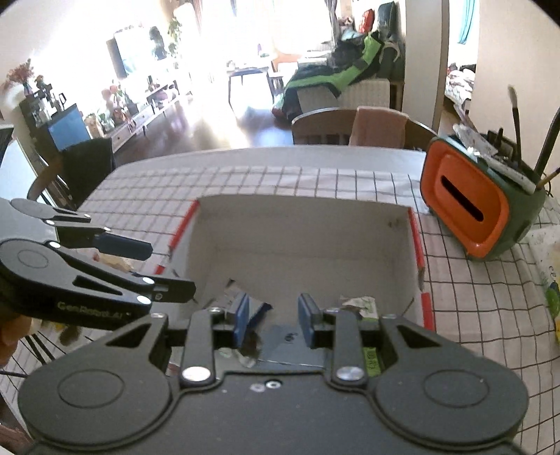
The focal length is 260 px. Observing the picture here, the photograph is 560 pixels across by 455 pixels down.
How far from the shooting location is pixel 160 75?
328.7cm

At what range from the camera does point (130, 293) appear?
0.408 ft

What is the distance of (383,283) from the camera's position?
1.097 ft

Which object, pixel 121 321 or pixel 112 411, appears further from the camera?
pixel 121 321

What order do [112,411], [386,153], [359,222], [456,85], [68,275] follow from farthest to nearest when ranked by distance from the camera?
[456,85]
[386,153]
[359,222]
[68,275]
[112,411]

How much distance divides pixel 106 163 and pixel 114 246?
1.26 meters

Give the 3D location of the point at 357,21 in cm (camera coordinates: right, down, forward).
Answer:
(127.7, -337.0, 284.5)

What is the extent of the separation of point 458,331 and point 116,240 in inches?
15.94

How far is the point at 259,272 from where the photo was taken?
1.241ft

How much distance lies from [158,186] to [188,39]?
4.44 meters

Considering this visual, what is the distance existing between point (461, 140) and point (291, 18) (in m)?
4.61

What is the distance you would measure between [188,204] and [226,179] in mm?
104

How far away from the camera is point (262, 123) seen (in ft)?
8.80

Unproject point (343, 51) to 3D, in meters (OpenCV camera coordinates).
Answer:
(0.528, -1.432, 1.573)

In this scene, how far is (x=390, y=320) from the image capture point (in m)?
0.08

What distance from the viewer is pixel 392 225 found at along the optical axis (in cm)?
30.6

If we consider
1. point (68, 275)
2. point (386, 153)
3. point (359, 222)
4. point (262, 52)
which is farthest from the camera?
point (262, 52)

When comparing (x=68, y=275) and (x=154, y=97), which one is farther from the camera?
(x=154, y=97)

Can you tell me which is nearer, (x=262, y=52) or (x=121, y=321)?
(x=121, y=321)

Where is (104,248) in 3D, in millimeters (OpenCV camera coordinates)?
(-143, 8, 185)

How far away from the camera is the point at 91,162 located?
1.06m

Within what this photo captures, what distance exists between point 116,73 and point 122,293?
3.78 meters

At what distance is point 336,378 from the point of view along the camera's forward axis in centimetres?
5.5
